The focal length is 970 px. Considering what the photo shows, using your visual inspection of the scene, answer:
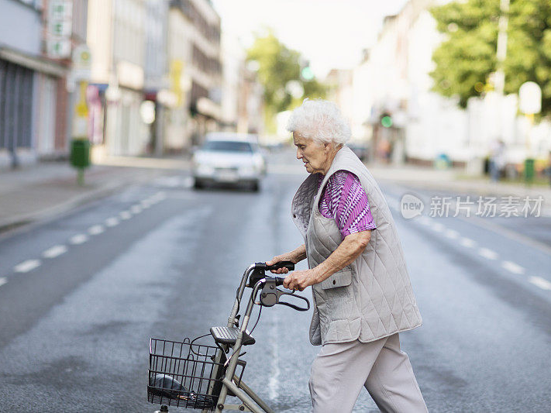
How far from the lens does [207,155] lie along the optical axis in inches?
1075

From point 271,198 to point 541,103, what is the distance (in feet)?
47.9

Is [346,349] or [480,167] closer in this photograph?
[346,349]

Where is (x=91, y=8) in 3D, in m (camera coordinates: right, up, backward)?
(-8.55, 9.20, -45.02)

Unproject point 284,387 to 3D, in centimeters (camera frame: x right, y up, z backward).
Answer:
(6, -112, -601)

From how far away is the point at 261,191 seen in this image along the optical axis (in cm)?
2859

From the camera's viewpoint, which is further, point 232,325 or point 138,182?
point 138,182

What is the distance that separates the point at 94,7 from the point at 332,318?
43.5m

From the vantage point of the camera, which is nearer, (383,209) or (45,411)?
(383,209)

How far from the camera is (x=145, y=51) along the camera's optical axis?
57341 millimetres

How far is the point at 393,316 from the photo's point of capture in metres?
3.91

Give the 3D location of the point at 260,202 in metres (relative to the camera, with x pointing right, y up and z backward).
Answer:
(-0.38, 0.10, -23.89)

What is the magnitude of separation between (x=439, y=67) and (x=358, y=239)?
35.1 meters

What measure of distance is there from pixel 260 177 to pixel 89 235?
1312 centimetres

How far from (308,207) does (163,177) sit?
30153mm

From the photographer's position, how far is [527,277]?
463 inches

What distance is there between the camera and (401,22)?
73757 millimetres

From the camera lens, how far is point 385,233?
12.7ft

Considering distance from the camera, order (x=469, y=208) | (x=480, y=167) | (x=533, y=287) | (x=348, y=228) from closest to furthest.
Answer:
(x=348, y=228) < (x=533, y=287) < (x=469, y=208) < (x=480, y=167)

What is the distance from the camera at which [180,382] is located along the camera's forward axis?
4.28 metres

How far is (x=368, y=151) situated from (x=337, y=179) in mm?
65158

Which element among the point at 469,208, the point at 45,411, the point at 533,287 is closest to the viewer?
the point at 45,411

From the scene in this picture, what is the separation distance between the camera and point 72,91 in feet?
128
